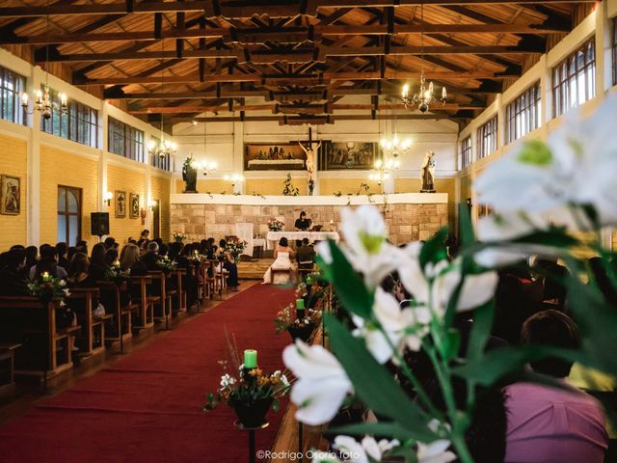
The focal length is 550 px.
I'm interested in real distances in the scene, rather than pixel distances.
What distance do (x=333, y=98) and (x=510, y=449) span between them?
17421 millimetres

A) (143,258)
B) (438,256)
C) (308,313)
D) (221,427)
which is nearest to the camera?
(438,256)

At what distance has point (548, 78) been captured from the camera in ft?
38.1

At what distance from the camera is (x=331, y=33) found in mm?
10891

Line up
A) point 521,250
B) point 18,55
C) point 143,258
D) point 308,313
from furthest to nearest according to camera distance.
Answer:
point 18,55 > point 143,258 > point 308,313 > point 521,250

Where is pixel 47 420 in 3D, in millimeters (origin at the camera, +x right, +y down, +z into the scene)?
(-2087, 1508, 4410)

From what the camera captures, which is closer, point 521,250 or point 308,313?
point 521,250

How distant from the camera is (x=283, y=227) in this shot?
1953cm

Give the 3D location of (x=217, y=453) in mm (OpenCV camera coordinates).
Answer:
(-622, 1518, 3766)

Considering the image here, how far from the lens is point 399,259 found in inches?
22.1

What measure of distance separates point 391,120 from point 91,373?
56.8ft

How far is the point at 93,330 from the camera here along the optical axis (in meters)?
7.43

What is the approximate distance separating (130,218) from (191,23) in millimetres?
6251

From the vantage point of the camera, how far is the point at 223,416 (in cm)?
451

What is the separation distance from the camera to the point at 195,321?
8.92m

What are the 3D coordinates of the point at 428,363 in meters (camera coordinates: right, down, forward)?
(0.37, 0.41, 1.72)

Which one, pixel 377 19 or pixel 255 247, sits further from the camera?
pixel 255 247

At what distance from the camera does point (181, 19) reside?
11.0 metres

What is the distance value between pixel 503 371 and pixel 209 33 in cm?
1155

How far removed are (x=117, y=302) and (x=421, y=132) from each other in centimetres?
1630

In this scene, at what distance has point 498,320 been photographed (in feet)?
12.6

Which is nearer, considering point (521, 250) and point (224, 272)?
point (521, 250)

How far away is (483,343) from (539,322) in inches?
78.0
